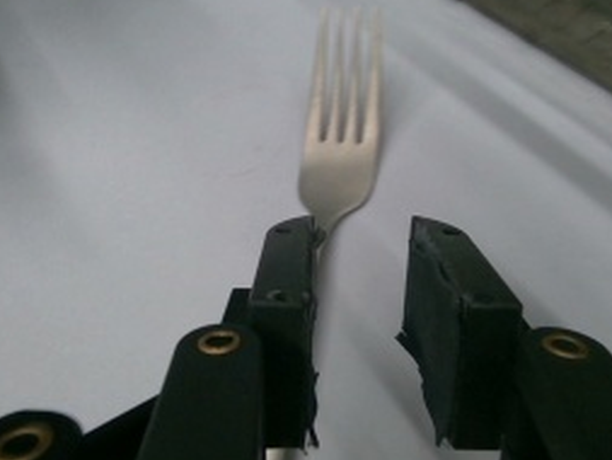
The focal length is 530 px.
Operator: What's the depth of the spot at pixel [73, 27] in this frame? Use inches.
Robot: 8.9 in
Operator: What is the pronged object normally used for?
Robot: It is normally used for picking up food and eating it.
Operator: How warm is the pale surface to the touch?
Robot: I can't tell its temperature from a photo.
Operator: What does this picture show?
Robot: A silver-coloured metal fork lies on a smooth white surface, with the two black jaws of a gripper in the foreground.
Operator: Depth to the fork at [342, 112], please. Use inches.
Robot: 6.8 in
Operator: Need depth of the spot at pixel [180, 124] from the camera. Use inches.
Robot: 7.3 in
Operator: Taking the spot at pixel [451, 407] as the closer one, how much farther is the spot at pixel [8, 277]? Use inches.
Robot: 3.8 in
